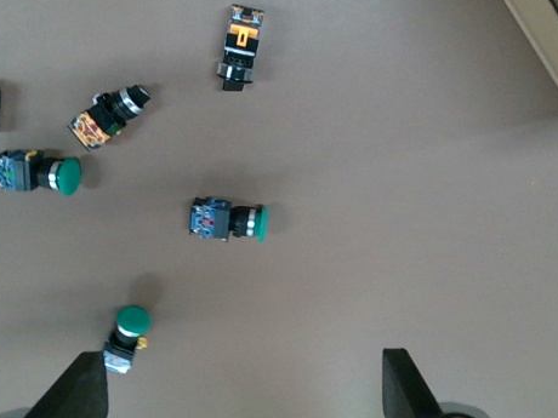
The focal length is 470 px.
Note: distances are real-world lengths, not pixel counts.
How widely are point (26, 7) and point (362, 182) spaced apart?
1.198ft

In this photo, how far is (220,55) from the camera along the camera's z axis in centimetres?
44.1

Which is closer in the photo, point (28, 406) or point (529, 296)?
point (529, 296)

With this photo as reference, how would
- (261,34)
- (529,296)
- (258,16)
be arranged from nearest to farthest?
(258,16) < (261,34) < (529,296)

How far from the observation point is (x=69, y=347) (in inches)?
22.36

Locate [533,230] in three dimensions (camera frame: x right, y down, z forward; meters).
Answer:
(0.284, 0.024, 0.525)

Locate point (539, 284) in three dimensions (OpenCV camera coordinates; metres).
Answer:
(0.305, 0.088, 0.553)

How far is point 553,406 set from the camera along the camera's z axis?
0.627 metres

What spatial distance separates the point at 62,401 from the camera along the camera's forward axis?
12.1cm

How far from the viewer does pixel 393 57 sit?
0.447 m

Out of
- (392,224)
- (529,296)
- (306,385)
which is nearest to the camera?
(392,224)

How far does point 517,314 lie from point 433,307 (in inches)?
4.11

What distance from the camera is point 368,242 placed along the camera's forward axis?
1.723 ft

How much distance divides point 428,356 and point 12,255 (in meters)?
0.504

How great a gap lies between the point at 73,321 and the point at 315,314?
0.286 meters

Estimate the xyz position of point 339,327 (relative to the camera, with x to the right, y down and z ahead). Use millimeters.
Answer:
(72, 142, 568)

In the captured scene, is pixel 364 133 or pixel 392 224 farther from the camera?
pixel 392 224

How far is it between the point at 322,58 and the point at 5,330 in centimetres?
47.8

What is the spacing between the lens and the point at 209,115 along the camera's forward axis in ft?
1.521

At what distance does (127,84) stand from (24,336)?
333mm

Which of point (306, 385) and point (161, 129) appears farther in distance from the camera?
point (306, 385)

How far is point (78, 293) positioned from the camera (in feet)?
1.770

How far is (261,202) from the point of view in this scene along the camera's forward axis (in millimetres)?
502
